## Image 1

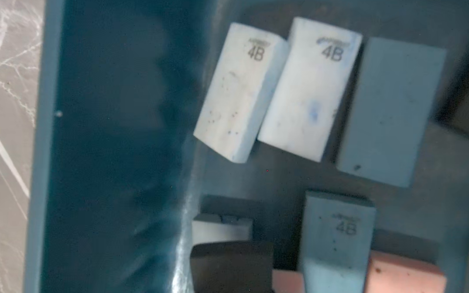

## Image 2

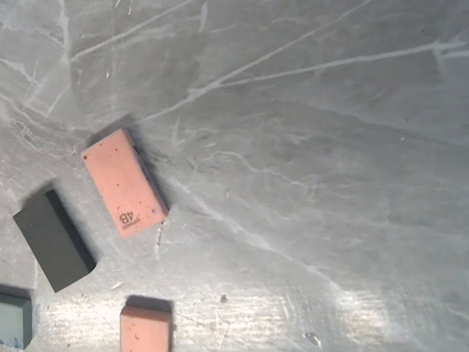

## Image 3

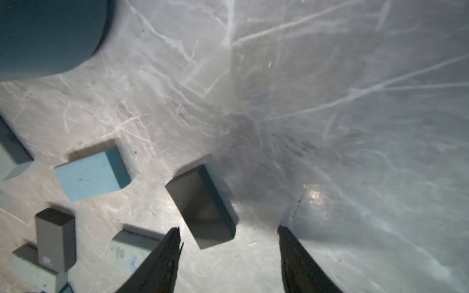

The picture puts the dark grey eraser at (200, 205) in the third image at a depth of 0.096m.
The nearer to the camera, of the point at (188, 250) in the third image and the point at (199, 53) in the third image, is the point at (199, 53) in the third image.
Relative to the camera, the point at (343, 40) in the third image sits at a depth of 0.075m.
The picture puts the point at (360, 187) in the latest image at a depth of 0.088m.
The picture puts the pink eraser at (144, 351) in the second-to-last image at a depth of 0.176m.
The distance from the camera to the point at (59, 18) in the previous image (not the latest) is 0.162m.
